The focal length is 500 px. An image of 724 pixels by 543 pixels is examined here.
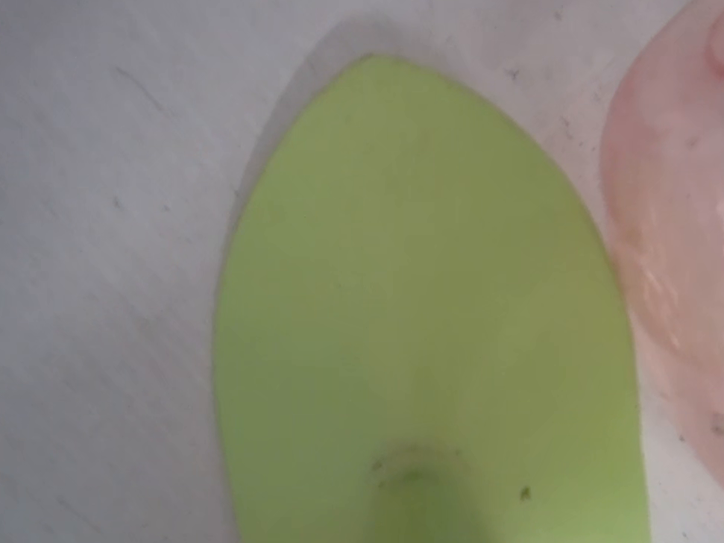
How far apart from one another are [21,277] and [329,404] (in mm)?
53

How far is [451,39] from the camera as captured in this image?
0.100 metres

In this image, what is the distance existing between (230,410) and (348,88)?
0.055m

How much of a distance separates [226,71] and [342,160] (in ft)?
0.078

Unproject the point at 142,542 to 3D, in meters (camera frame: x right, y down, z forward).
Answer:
(-0.039, 0.046, 0.084)

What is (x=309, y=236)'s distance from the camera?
87 mm

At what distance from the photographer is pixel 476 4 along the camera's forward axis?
0.101 m

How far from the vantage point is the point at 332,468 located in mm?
88

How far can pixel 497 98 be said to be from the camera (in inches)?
3.97

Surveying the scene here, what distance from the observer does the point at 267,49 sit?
9.2 centimetres

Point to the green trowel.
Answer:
(423, 355)

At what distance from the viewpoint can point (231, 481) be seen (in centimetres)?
8.5

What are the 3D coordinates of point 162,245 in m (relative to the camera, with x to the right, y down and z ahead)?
(-0.033, -0.004, 0.086)

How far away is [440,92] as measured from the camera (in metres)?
0.093

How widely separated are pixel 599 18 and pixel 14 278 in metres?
0.113
